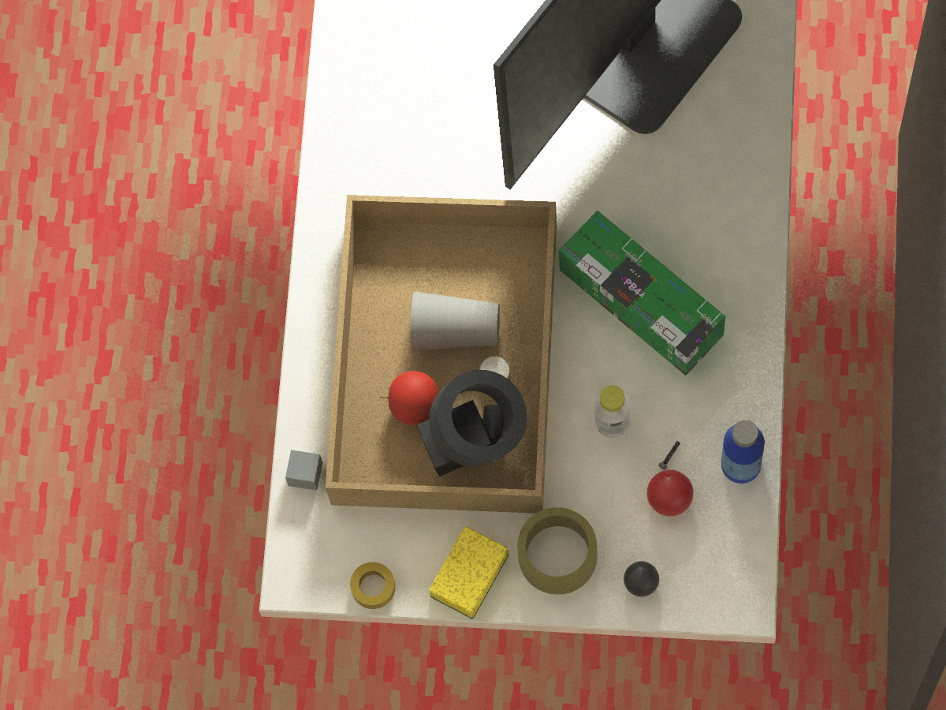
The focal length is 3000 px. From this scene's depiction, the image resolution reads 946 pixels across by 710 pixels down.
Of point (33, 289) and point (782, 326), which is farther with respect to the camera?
point (33, 289)

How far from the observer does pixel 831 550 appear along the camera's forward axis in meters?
4.36

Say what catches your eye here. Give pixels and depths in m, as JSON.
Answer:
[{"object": "bolt", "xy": [668, 456], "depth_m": 3.673}]

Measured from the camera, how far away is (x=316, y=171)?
12.550 feet

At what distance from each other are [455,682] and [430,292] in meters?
0.78

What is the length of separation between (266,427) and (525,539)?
0.94 m

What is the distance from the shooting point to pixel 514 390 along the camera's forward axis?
360.8 cm

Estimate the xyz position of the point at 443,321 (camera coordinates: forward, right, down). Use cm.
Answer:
(367.5, -3.6, -4.1)

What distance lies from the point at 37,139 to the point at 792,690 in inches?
56.36

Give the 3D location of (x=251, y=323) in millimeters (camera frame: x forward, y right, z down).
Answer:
(4512, -334, -48)

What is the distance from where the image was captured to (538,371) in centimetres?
372.0

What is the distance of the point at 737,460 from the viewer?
3.58m

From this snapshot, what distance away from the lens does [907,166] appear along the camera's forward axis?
14.257ft

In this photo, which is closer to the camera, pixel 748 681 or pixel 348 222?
pixel 348 222

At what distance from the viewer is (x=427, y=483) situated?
3680 millimetres

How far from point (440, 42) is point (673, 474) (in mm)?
669

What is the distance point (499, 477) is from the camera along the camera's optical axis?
12.066 ft
